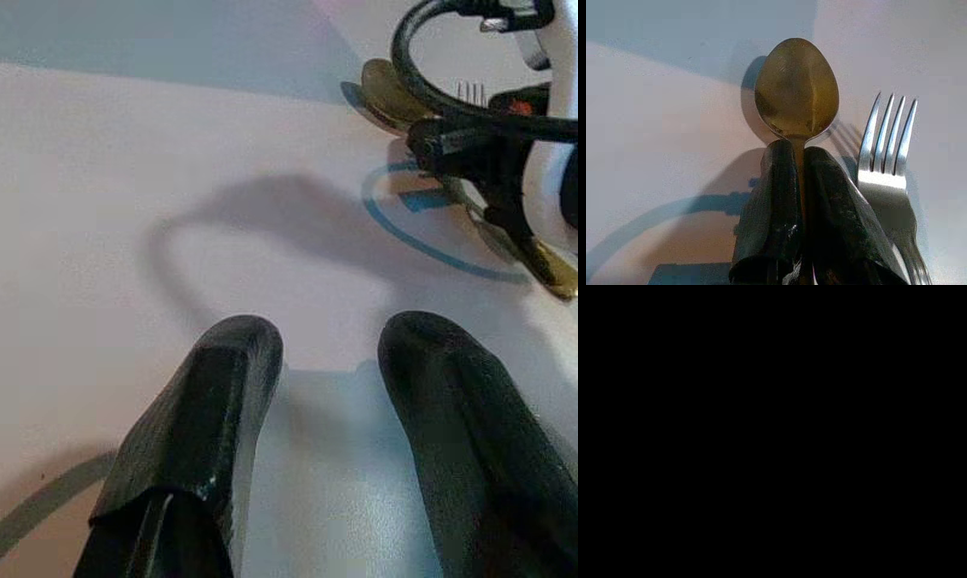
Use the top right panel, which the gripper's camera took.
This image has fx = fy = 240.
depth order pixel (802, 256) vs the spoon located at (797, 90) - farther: the spoon located at (797, 90)
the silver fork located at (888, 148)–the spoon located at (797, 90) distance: 5.2 cm
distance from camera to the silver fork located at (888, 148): 11.5 cm
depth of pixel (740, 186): 10.5 cm
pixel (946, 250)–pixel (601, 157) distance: 15.5 cm
